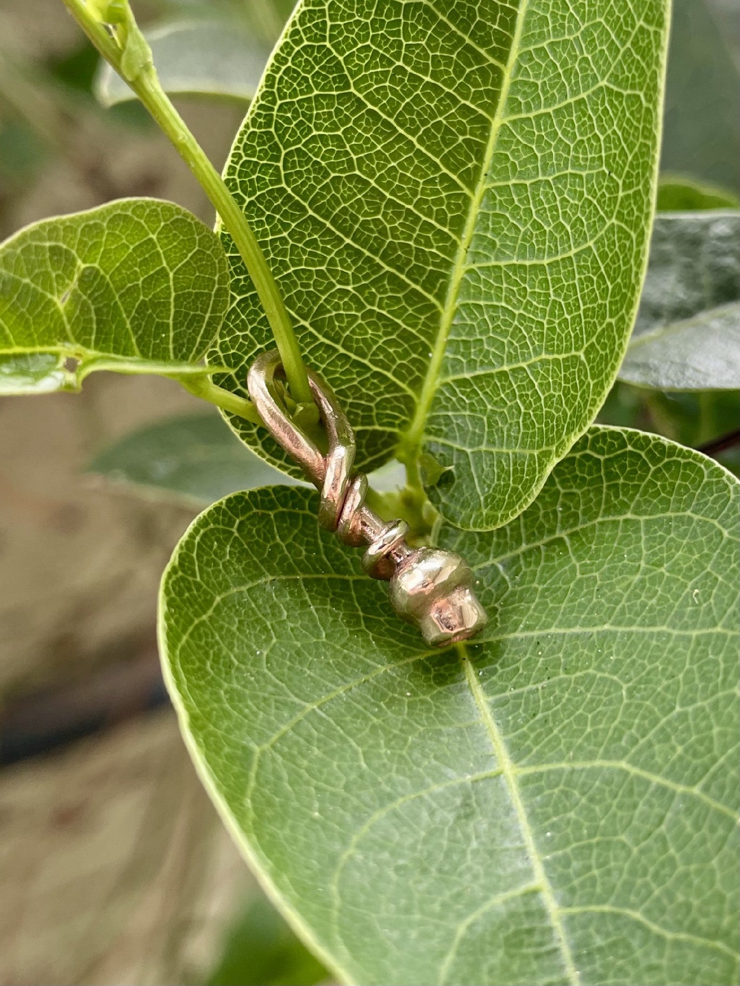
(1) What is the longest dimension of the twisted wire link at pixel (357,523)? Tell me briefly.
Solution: It comes to about 0.026 meters.
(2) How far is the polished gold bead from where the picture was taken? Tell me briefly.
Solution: Estimated at 0.087 meters.
